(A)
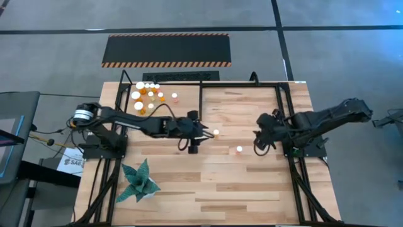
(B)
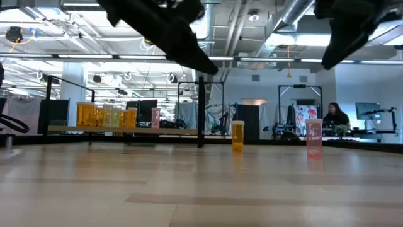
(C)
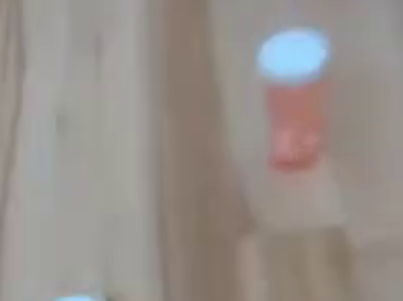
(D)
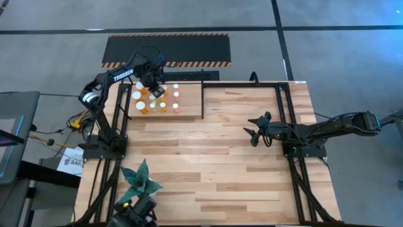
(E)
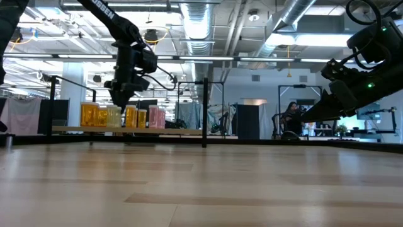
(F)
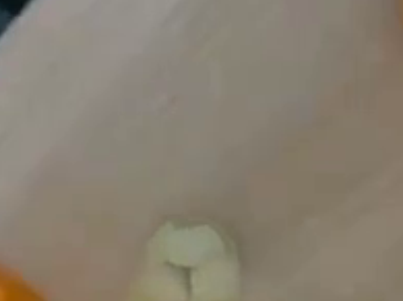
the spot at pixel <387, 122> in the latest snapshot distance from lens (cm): 15.0
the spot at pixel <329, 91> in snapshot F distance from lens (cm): 14.9
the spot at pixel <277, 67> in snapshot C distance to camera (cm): 27.7
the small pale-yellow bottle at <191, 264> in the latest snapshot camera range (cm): 15.4
